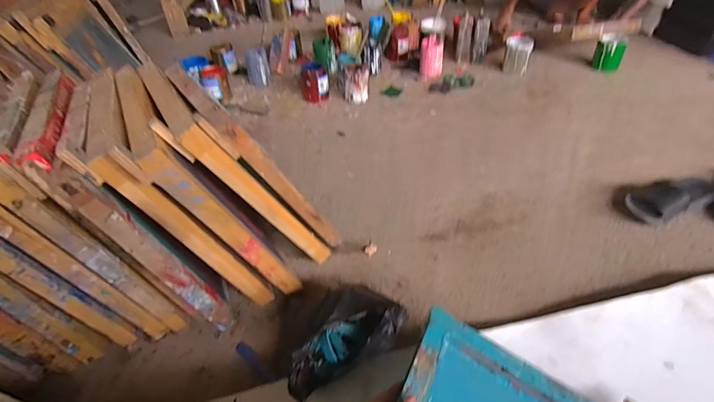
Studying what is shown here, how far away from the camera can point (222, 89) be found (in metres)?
1.533

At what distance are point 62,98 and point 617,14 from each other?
7.013 ft

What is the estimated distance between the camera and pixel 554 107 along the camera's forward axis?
4.535 ft

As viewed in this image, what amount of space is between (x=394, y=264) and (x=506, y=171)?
489mm

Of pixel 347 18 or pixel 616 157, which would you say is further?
pixel 347 18

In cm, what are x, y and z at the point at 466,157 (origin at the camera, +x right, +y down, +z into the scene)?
(35.2, -14.1, 120.8)

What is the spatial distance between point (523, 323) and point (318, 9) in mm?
2146

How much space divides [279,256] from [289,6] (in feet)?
6.019

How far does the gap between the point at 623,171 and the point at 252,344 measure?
1.123 meters

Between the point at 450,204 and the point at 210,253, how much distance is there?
63.8 cm

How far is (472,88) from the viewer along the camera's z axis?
1.537 meters

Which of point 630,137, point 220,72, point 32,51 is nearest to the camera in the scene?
point 32,51

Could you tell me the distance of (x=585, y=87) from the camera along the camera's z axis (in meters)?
1.439

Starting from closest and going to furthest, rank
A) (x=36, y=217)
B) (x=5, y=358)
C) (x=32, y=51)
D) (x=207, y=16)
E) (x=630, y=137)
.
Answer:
(x=36, y=217) < (x=5, y=358) < (x=32, y=51) < (x=630, y=137) < (x=207, y=16)

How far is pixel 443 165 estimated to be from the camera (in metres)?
1.189

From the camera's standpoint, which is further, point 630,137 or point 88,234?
point 630,137

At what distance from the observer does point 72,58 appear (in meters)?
1.136

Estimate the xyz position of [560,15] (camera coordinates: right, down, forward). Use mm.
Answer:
(954, -866, 1759)

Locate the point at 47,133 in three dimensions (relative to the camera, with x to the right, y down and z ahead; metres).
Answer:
(-0.460, -0.100, 0.560)

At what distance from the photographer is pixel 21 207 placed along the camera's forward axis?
52.8 cm

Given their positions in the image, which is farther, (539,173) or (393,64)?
(393,64)

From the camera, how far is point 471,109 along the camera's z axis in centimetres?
141.6

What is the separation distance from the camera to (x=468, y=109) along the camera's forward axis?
1.418 m
